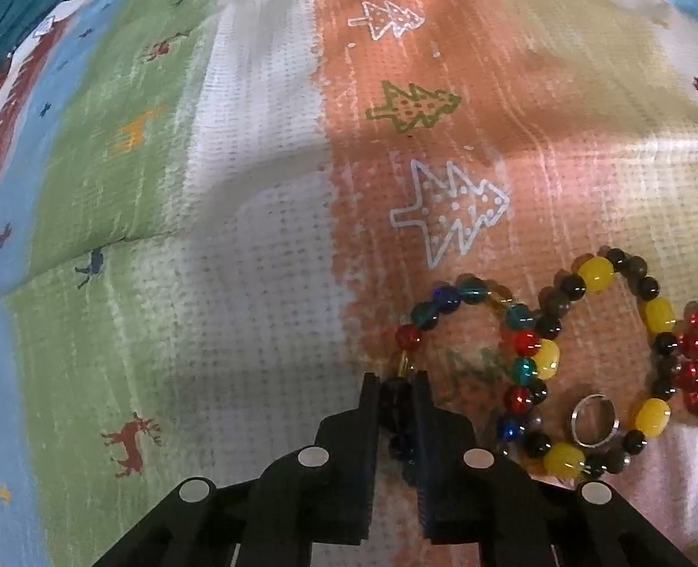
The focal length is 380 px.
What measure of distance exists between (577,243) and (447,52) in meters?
0.114

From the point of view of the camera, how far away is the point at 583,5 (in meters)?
0.163

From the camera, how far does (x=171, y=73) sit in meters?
0.184

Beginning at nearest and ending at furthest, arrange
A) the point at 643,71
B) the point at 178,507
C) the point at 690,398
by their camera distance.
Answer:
1. the point at 178,507
2. the point at 690,398
3. the point at 643,71

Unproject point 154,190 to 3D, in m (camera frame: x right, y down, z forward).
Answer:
(-0.089, -0.042, 0.154)

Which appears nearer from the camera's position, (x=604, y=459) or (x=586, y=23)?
(x=604, y=459)

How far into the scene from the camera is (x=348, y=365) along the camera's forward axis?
0.123 meters

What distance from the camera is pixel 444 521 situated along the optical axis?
0.059m

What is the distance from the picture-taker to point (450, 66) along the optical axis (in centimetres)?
15.8

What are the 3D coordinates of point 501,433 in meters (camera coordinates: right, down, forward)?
(0.049, 0.049, 0.110)

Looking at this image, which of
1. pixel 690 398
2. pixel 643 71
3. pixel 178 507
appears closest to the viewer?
pixel 178 507

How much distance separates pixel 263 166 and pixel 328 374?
0.087 meters

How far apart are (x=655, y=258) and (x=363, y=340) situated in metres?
0.121

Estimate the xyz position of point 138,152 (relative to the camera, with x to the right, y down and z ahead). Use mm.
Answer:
(-109, -66, 166)

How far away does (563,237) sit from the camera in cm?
12.5

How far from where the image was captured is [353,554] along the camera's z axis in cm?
10.0

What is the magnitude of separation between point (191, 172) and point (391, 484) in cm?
14.6

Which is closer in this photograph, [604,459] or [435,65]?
[604,459]

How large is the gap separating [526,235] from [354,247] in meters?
0.062

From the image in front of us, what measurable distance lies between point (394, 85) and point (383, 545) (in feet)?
0.603

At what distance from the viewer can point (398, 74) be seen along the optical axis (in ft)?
0.527

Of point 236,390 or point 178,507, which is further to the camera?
point 236,390

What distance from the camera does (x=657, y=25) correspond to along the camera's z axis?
0.497ft
